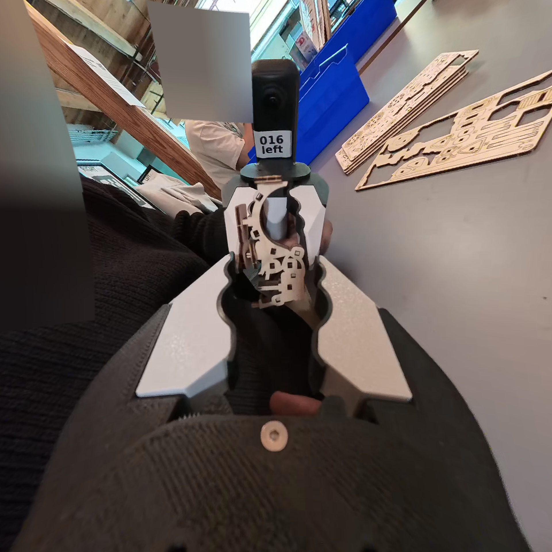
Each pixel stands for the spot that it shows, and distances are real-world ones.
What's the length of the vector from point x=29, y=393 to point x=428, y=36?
Approximately 74.1 centimetres.
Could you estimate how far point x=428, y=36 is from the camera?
Close to 43.8 centimetres.
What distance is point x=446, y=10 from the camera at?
44.2 centimetres.
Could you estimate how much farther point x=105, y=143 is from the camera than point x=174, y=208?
Depth difference is 382.7 centimetres.
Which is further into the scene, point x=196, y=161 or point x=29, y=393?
The farther one is point x=196, y=161.
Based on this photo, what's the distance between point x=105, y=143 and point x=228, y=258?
Best guess: 659.0 centimetres.
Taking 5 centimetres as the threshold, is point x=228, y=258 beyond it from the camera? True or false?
true
